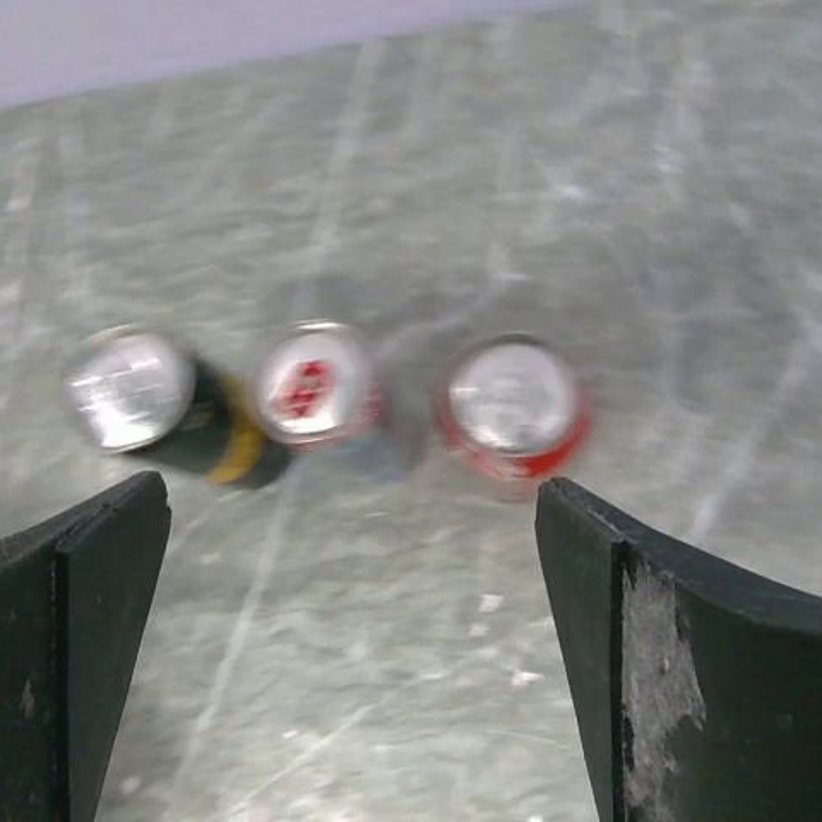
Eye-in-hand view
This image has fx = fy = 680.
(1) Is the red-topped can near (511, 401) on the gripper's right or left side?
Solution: right
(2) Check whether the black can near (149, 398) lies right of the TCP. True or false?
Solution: false
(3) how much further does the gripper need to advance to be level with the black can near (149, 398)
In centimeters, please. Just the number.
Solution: 9
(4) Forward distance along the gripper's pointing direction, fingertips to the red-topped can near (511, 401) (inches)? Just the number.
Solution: 4
